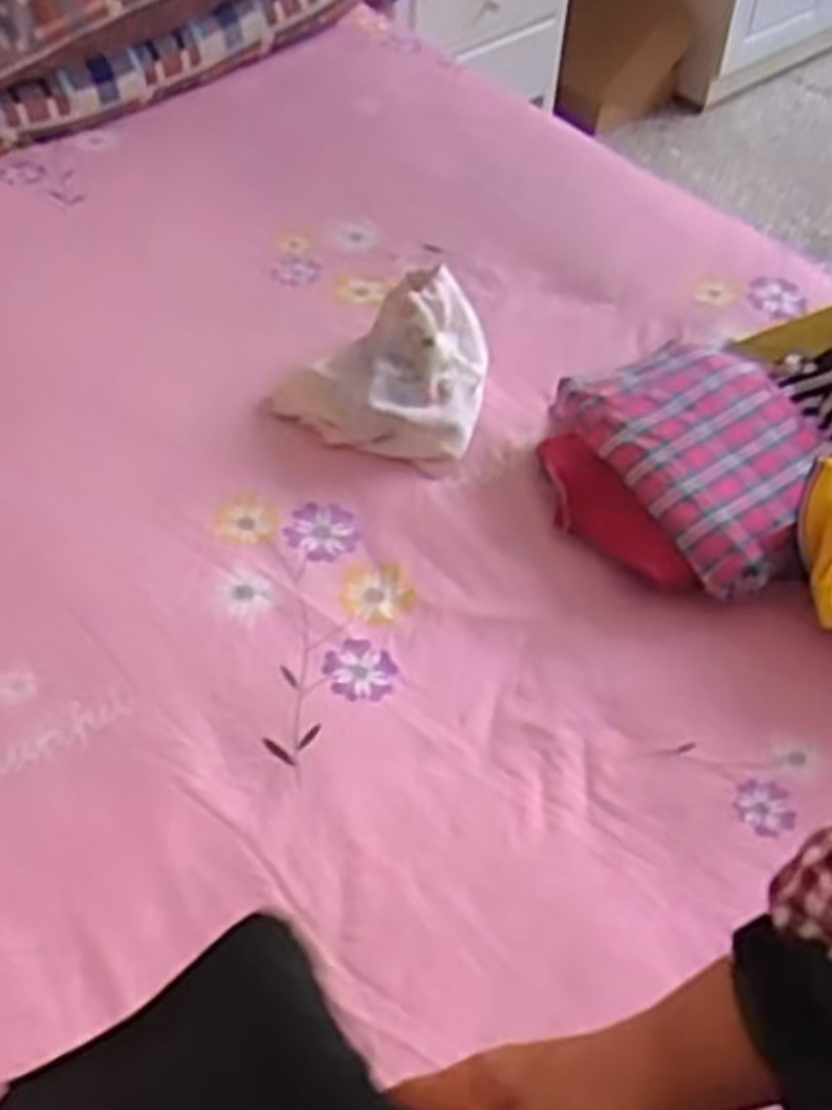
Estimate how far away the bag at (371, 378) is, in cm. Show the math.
Edges: (272, 390), (485, 388)
Physical size: about 21.5 cm
Apparent size = sqrt((485 - 272)^2 + (390 - 388)^2) = 213 px
Focal length: about 1160 px
Depth = focal length * physical size / apparent size = 1160 * 21.5 / 213 = 117.1 cm
